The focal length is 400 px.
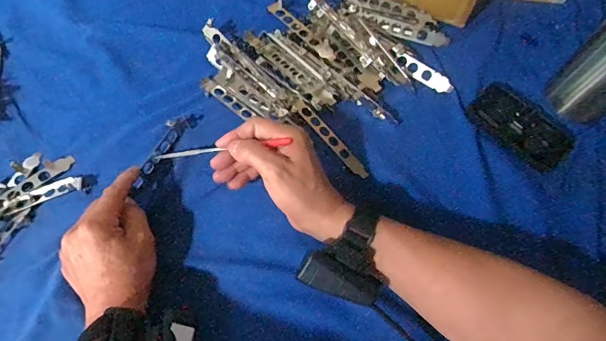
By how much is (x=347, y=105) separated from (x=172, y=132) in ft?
0.676

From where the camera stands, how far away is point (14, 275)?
0.414 m

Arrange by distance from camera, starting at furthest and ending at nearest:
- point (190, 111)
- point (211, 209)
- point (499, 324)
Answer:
point (190, 111) > point (211, 209) > point (499, 324)

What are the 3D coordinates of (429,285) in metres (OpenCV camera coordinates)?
(0.112, 0.101, 0.357)

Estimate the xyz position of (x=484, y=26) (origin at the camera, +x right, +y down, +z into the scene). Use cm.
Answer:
(23.2, -18.3, 51.5)

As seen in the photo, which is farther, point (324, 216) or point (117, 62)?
point (117, 62)

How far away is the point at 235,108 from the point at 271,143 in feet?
0.426

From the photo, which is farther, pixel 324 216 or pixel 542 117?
pixel 542 117

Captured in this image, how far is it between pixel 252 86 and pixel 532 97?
1.076 ft

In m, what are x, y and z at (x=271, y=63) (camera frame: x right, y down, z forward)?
(-0.039, -0.132, 0.499)

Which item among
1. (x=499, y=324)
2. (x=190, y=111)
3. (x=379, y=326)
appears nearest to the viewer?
(x=499, y=324)

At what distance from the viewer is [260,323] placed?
0.403 m

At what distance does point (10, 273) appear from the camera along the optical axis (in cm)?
41.5

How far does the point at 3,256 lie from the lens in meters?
0.422

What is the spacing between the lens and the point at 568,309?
312 mm

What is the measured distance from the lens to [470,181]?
45.1 centimetres

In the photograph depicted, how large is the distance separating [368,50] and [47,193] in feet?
1.321

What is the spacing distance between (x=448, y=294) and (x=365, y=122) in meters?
0.213

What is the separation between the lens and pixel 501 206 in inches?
17.32

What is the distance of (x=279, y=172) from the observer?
1.174ft

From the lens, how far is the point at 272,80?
486mm

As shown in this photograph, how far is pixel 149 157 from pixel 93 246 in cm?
12.6

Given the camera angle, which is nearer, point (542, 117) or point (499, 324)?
point (499, 324)
